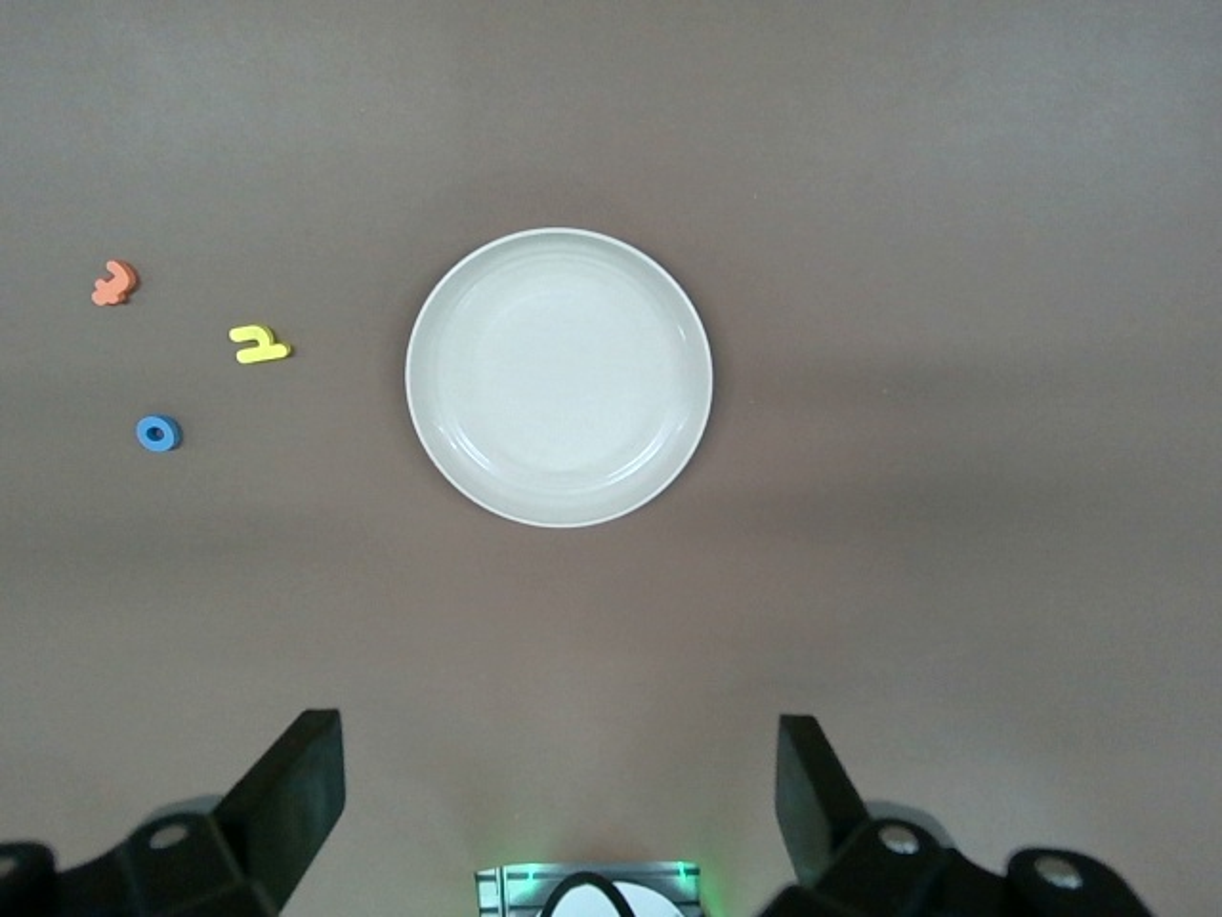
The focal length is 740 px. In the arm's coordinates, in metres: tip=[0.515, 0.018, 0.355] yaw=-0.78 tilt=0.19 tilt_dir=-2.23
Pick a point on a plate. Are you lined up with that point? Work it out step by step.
Plate: at (558, 373)
Spot straight below the gripper: (581, 393)
Error right in the image ≈ -0.015 m
Error up in the image ≈ 0.014 m
Image right, in the arm's axes = (cos(yaw), sin(yaw)) = (cos(-0.78), sin(-0.78)) = (0.711, -0.703)
Image up, in the arm's axes = (-sin(yaw), cos(yaw)) = (0.703, 0.711)
Move = error right * image right + error up * image up = -0.015 * (0.711, -0.703) + 0.014 * (0.703, 0.711) = (-0.001, 0.020) m
New position = tip + move = (0.515, 0.018) + (-0.001, 0.020) = (0.514, 0.038) m
Distance to move = sqrt((-0.001)^2 + 0.020^2) = 0.02002 m
Lined up (within 0.02 m)? 0.02002 >= 0.02, so no
